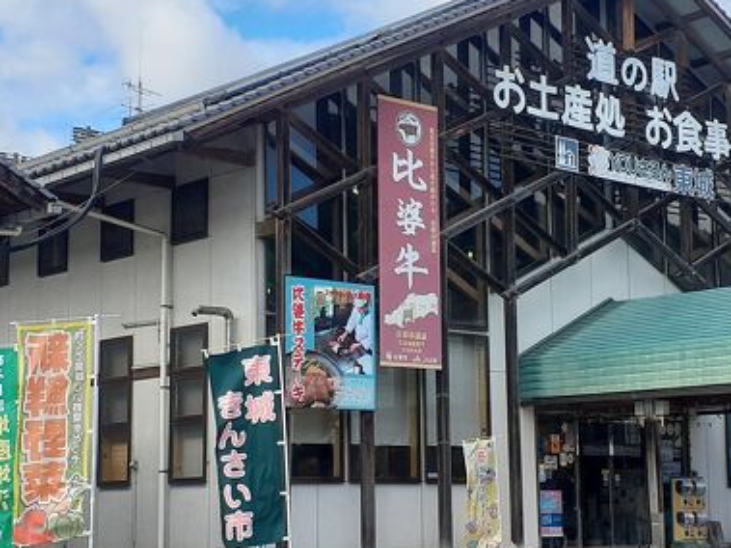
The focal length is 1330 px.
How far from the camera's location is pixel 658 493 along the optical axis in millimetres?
18555

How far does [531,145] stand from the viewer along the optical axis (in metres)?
20.6

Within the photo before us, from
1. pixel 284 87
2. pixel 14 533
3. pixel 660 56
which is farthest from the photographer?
pixel 660 56

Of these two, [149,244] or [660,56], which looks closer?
[149,244]

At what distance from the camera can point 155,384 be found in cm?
1855

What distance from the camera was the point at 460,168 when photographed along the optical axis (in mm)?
19697

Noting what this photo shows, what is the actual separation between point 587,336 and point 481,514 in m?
3.95

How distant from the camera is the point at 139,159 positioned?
55.7ft

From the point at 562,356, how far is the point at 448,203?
2814mm

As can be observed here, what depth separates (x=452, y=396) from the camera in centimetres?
1931

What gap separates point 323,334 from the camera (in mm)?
17241

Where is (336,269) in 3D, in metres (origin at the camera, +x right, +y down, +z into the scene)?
(-0.39, -0.07, 18.17)

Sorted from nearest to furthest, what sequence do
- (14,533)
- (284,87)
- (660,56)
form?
1. (14,533)
2. (284,87)
3. (660,56)

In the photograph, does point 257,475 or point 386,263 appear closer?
point 257,475

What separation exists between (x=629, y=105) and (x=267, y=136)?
23.9 ft

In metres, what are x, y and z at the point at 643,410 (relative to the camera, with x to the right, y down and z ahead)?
(3.91, 1.91, 18.72)

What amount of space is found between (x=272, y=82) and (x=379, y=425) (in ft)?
16.1

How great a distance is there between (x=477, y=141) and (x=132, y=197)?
5193mm

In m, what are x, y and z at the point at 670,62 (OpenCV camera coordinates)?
(5.29, -3.67, 23.03)

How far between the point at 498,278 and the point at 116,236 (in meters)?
5.70

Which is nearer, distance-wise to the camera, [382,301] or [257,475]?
[257,475]

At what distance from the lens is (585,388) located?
62.6ft

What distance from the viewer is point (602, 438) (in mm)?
21713
